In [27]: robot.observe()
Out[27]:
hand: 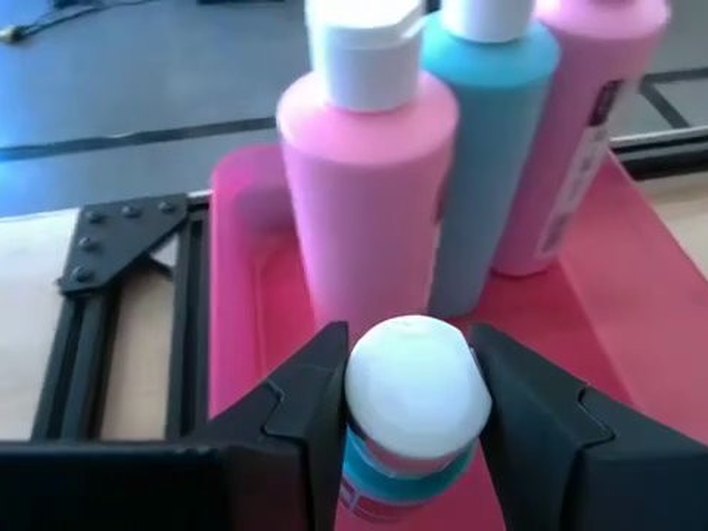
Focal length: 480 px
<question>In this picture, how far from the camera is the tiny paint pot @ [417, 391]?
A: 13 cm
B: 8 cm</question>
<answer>B</answer>
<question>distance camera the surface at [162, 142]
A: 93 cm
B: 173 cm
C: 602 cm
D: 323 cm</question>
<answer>B</answer>
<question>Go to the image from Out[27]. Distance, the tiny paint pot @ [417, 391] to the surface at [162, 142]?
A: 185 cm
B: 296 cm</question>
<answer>A</answer>
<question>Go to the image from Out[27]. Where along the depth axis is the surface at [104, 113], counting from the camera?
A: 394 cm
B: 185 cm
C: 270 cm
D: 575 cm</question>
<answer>B</answer>
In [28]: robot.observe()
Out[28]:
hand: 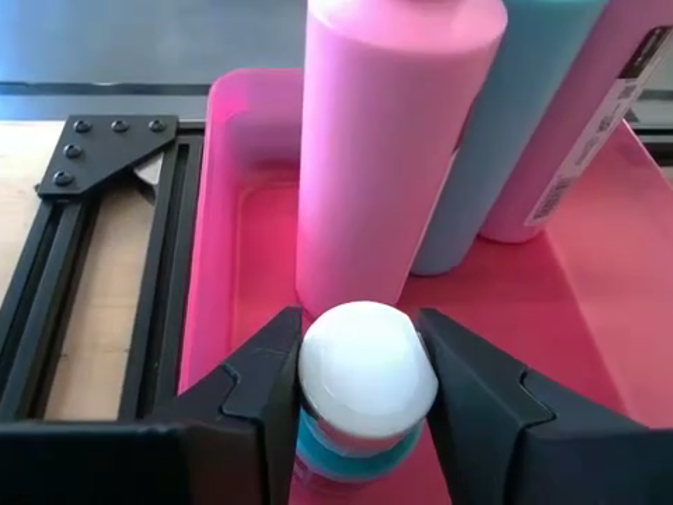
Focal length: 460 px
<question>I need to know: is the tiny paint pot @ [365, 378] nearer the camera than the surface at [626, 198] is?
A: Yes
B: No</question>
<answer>A</answer>
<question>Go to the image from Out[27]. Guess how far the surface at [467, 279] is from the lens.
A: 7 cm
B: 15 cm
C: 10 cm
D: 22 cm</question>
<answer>D</answer>
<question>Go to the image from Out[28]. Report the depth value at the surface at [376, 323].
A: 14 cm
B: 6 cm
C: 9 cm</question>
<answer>C</answer>
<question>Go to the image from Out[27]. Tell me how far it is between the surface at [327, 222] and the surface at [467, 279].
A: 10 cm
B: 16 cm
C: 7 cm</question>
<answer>A</answer>
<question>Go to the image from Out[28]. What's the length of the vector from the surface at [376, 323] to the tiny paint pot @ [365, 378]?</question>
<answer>1 cm.</answer>
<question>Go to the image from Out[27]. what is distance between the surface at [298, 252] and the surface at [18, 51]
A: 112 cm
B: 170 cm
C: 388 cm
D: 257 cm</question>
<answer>D</answer>
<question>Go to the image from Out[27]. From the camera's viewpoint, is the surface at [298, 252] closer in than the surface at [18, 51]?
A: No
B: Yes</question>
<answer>B</answer>
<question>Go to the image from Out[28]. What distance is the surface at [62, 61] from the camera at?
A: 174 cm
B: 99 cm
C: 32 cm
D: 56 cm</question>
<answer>A</answer>
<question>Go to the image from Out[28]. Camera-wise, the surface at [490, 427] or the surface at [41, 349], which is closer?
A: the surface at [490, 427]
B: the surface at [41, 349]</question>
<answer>A</answer>
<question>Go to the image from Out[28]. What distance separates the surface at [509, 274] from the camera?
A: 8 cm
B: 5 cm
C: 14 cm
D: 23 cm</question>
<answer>D</answer>
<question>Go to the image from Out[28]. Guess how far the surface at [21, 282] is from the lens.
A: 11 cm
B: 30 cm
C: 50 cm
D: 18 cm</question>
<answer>D</answer>
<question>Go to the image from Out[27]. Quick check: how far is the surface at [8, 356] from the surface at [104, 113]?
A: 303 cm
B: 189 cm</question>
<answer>B</answer>
